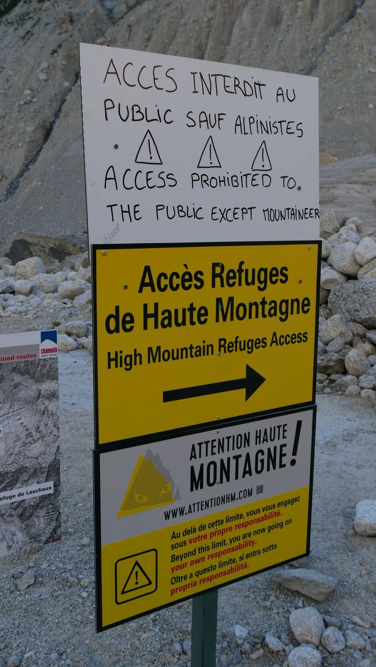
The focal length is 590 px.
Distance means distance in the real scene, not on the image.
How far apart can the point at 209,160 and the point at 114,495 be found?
105cm

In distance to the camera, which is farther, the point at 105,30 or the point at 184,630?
the point at 105,30

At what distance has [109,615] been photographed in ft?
5.84

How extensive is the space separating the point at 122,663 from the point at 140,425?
4.19 feet

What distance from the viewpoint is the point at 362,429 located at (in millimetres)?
4690

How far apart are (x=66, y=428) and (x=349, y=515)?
2.38 metres

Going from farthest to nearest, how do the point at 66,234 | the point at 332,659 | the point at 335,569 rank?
the point at 66,234 > the point at 335,569 > the point at 332,659

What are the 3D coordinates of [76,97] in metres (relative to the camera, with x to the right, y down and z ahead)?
(-4.69, -9.99, 24.68)

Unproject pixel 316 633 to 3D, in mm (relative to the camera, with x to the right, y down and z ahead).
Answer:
(541, 1264, 2512)

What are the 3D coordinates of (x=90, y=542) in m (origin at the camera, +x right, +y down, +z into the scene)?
(-0.54, 1.15, 3.26)

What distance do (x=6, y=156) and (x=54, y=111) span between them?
2961mm

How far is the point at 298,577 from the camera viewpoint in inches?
112

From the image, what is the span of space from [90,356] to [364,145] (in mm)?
15536

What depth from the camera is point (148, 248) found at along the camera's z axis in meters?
1.69

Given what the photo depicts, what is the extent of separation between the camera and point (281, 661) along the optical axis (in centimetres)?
242

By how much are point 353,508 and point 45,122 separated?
2511cm

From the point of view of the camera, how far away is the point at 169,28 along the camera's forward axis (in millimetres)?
25079

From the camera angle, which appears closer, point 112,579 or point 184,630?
point 112,579

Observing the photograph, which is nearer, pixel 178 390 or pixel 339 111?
pixel 178 390

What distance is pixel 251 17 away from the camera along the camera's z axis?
23773 millimetres

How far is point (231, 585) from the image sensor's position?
119 inches

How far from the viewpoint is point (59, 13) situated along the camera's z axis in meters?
27.2

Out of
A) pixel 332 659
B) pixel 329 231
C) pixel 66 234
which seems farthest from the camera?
pixel 66 234
